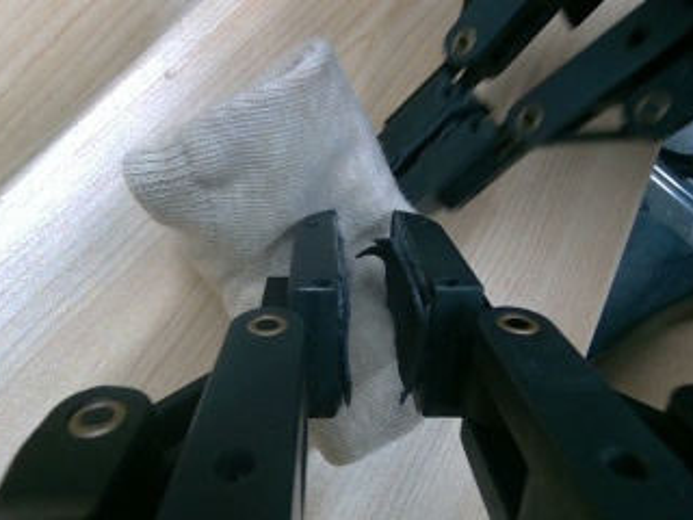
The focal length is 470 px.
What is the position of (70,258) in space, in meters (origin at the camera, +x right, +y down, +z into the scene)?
(-0.070, 0.000, 0.116)

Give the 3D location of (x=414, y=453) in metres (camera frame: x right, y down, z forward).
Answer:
(0.019, 0.054, 0.131)

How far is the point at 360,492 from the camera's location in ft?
0.41

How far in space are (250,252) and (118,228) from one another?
0.157 ft

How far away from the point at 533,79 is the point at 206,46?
0.12 metres

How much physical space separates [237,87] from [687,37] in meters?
0.11

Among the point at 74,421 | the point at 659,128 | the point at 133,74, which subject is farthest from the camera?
the point at 133,74

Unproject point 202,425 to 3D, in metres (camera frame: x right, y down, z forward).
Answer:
(-0.016, 0.019, 0.052)

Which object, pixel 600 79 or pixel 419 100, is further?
pixel 419 100

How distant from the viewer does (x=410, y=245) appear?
88 millimetres

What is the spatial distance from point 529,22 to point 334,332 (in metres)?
0.09

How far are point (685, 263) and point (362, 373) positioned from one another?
25.0 centimetres

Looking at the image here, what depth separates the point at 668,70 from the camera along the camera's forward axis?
9.0cm

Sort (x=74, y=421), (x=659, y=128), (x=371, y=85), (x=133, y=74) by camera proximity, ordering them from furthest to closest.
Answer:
(x=371, y=85) > (x=133, y=74) > (x=659, y=128) > (x=74, y=421)

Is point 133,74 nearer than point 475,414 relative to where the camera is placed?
No

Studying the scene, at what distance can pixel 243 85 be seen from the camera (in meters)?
0.14

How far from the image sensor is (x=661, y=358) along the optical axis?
192mm

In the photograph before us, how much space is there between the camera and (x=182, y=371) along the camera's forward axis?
11.7 cm

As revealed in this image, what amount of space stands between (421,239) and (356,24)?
0.11 metres

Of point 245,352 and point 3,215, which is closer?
point 245,352

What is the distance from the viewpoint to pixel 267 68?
0.485 feet

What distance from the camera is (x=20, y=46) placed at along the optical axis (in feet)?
0.41

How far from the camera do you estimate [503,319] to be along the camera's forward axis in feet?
0.24
